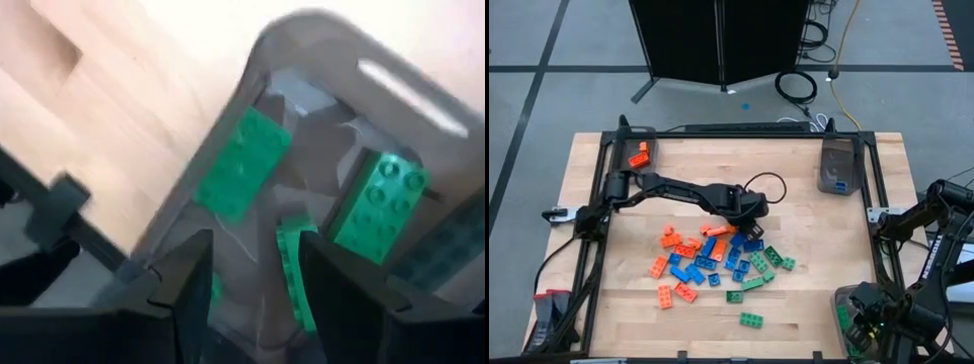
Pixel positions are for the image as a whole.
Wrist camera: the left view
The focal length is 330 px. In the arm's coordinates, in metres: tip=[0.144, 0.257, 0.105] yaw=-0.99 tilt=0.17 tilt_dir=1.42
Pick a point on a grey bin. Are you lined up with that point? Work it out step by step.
Grey bin: at (379, 121)
Spot straight below the gripper: (265, 184)
Gap right in the image ≈ 0.069 m
Gap up in the image ≈ 0.034 m
Image right, in the arm's axes = (cos(yaw), sin(yaw)) = (cos(-0.99), sin(-0.99)) = (0.549, -0.836)
Image up, in the arm's axes = (-sin(yaw), cos(yaw)) = (0.836, 0.549)
Move = gap right · image right + gap up · image up = 0.069 · (0.549, -0.836) + 0.034 · (0.836, 0.549) = (0.066, -0.039) m
New position = tip + move = (0.144, 0.257) + (0.066, -0.039) = (0.210, 0.218) m
Length of the move = √(0.066² + (-0.039)²) = 0.077 m
Lined up (within 0.02 m)? 0.077 ≥ 0.02, so no
